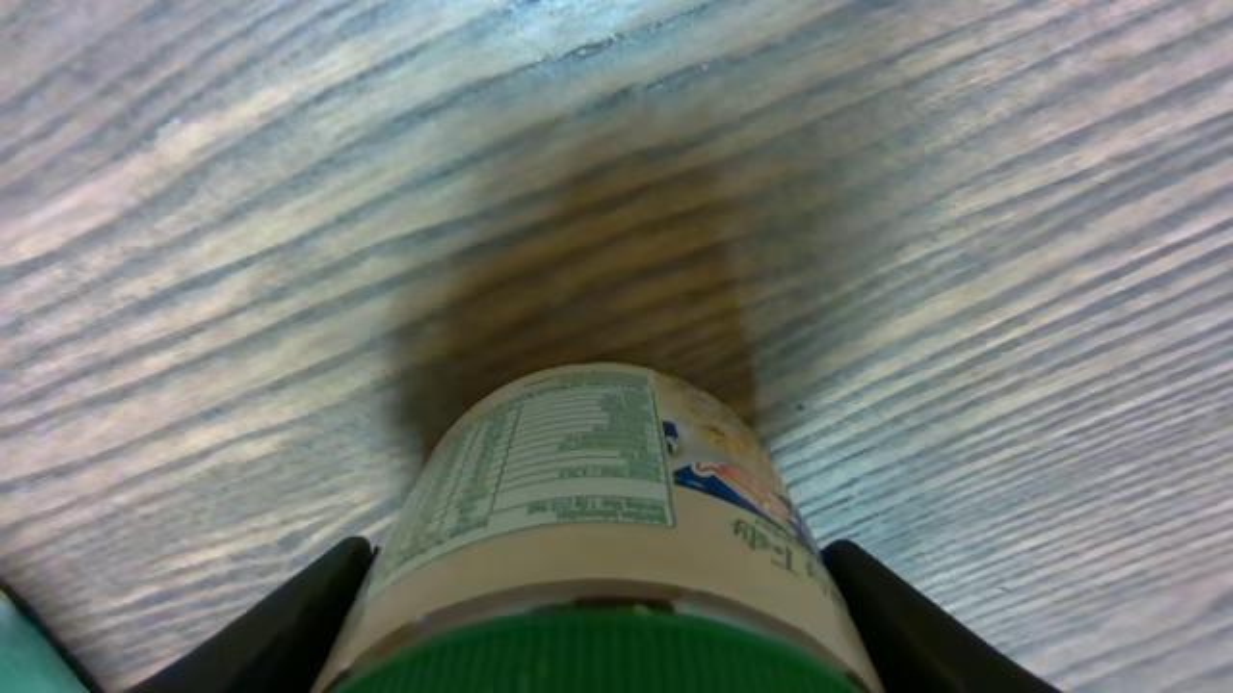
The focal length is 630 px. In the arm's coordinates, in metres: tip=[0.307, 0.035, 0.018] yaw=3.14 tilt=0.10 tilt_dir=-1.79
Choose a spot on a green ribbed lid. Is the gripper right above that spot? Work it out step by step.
Green ribbed lid: at (598, 651)
Going straight down, the gripper lands at: (608, 479)
Gap right in the picture ≈ -0.001 m
Gap up in the picture ≈ 0.021 m, after correcting for the viewing angle (in raw pixels, the point is below the landing spot)
Picture right, in the arm's axes = (cos(yaw), sin(yaw)) = (cos(3.14), sin(3.14)) = (-1.000, 0.002)
Picture up, in the arm's axes = (-sin(yaw), cos(yaw)) = (-0.002, -1.000)
Move = gap right × picture right + gap up × picture up = -0.001 × (-1.000, 0.002) + 0.021 × (-0.002, -1.000) = (0.001, -0.021) m
New position = tip + move = (0.307, 0.035) + (0.001, -0.021) = (0.308, 0.014) m
Length of the move = √(0.001² + (-0.021)²) = 0.021 m
Lined up (within 0.02 m)? 0.021 ≥ 0.02, so no
